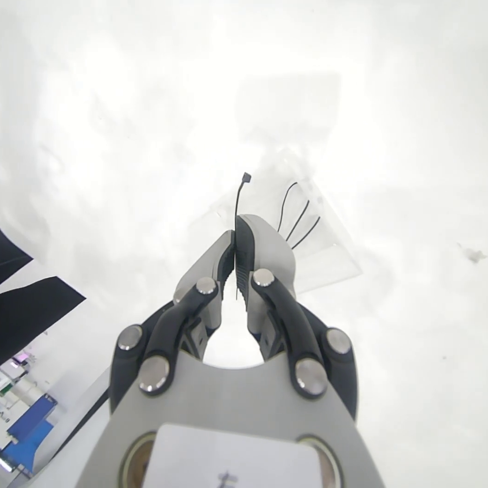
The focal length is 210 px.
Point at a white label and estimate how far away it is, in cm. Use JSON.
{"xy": [188, 456], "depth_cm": 4.4}
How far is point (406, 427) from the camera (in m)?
0.232
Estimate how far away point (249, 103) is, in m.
0.150
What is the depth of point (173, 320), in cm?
7.2
